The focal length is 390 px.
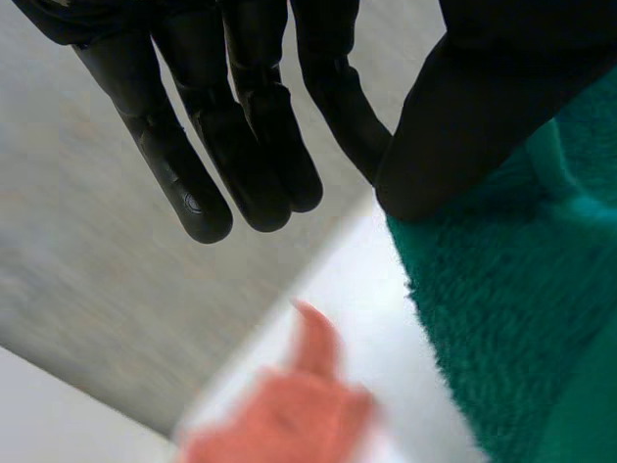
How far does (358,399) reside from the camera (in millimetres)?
330

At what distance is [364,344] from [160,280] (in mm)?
354

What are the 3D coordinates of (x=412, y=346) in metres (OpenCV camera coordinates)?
(0.096, 0.106, 0.353)

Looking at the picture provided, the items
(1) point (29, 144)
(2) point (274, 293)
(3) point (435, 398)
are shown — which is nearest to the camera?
(3) point (435, 398)

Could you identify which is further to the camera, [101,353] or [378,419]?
[101,353]

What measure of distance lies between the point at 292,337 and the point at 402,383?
0.252 m

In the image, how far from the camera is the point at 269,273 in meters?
0.651

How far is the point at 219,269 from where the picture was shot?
0.627 m

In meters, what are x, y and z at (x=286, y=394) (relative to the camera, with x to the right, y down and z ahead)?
(-0.022, 0.165, 0.384)

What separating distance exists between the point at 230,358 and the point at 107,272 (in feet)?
0.797

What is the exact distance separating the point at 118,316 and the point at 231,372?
0.202 meters

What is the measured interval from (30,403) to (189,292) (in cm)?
24.7

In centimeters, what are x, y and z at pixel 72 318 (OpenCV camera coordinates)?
(-35.6, 13.2, 57.7)

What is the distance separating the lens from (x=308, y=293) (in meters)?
0.623

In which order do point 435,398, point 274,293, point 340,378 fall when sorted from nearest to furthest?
1. point 435,398
2. point 340,378
3. point 274,293

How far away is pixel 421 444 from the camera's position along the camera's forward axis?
278 mm

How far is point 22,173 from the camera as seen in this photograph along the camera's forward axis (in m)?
0.532

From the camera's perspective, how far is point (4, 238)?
0.537 m

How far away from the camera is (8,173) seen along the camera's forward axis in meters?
0.527

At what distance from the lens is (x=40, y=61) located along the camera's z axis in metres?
0.519

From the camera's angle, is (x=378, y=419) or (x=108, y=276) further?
(x=108, y=276)

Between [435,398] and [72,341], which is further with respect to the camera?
[72,341]

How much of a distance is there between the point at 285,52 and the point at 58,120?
13.60 inches
